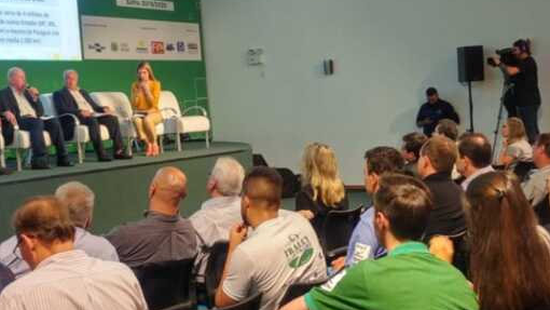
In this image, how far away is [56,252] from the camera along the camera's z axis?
7.09 feet

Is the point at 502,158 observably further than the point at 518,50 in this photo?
No

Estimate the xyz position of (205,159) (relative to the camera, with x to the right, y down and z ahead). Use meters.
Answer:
(-0.79, 0.05, 8.69)

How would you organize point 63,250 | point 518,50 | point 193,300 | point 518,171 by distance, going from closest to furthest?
point 63,250, point 193,300, point 518,171, point 518,50

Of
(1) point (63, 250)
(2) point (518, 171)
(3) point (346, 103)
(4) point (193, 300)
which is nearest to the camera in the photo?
(1) point (63, 250)

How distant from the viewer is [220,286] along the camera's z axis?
8.67 ft

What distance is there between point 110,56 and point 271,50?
242 centimetres

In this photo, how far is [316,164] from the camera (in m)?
4.38

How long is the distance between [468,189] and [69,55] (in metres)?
8.27

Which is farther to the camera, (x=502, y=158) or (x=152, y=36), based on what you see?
(x=152, y=36)

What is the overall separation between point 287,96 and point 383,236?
9417mm

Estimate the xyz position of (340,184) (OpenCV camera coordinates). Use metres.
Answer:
(0.37, 0.17, 4.49)

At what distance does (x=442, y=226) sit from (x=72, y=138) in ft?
17.7

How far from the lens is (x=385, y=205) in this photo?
81.9 inches

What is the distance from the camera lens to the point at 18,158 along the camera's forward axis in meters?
7.35

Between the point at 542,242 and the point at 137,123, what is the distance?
6.98 meters

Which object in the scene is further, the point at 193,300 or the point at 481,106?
the point at 481,106

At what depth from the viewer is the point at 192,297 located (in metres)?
3.06

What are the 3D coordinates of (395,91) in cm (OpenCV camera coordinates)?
(160, -85, 1055)

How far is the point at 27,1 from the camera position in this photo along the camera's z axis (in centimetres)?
922

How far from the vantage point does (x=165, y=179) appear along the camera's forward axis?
326 centimetres

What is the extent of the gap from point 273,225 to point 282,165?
8.87 metres

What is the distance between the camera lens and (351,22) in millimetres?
10801
